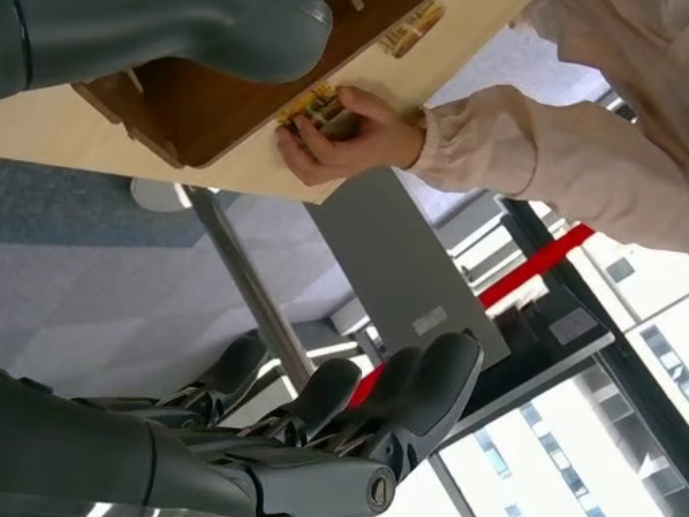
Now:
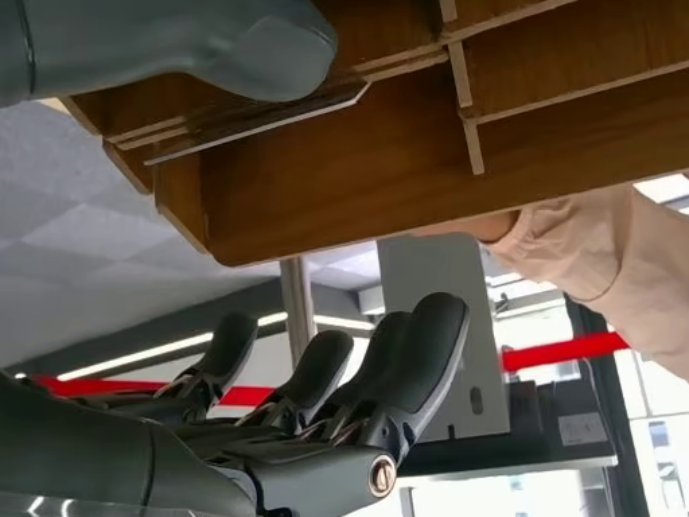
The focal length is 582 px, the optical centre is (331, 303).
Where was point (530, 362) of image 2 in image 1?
[504, 292]
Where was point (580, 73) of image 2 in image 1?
out of view
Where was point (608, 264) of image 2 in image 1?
[524, 146]
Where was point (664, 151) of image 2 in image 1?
out of view
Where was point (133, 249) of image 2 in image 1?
[109, 353]
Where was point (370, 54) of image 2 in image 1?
out of view
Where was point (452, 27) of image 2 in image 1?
out of view
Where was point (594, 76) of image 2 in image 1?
out of view
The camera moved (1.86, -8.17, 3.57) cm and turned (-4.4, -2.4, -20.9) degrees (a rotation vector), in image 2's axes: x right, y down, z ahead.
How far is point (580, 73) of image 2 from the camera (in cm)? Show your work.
Same point in image 1: out of view, so can't triangulate
Depth ~ 15.2 cm
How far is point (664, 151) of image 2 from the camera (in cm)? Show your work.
Same point in image 1: out of view, so can't triangulate
Depth ~ 16.7 cm
